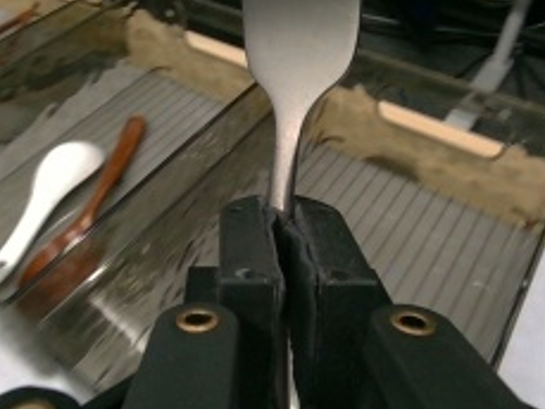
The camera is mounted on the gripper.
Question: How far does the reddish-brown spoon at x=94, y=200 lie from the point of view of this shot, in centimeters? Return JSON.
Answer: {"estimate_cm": 35}

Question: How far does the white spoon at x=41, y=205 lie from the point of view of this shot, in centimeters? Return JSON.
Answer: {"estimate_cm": 33}

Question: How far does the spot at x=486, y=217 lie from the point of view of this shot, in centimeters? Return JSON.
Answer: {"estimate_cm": 35}

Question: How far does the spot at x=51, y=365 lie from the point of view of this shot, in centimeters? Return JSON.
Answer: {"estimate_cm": 26}

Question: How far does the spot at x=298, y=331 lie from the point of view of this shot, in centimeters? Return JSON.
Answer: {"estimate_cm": 8}

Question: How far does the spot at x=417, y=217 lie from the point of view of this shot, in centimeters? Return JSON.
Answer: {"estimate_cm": 35}

